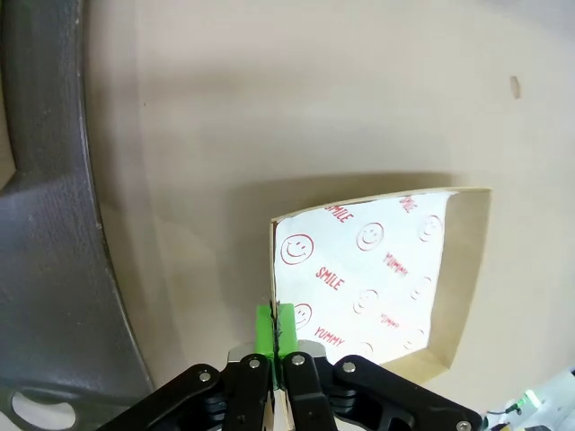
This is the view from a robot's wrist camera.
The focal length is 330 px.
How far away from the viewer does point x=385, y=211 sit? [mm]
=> Around 175 millimetres.
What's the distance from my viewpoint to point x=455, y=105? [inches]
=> Approximately 6.8 inches.
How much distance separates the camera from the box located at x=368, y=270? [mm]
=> Its depth is about 185 millimetres.
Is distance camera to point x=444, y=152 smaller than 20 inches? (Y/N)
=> Y
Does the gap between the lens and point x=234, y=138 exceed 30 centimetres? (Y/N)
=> N
